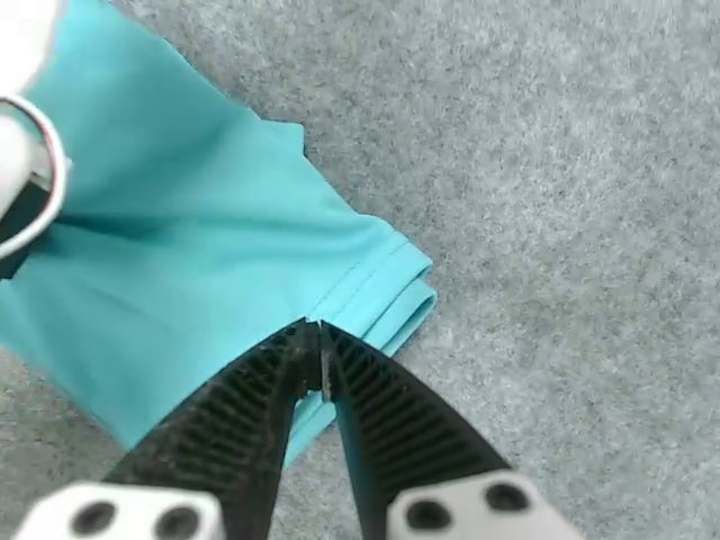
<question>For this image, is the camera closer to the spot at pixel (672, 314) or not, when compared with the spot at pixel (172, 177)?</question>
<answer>No</answer>
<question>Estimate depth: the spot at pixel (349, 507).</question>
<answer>23.9 cm</answer>
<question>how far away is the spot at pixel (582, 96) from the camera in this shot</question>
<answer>20.9 cm</answer>
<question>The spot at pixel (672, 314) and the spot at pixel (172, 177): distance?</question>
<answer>22.2 cm</answer>
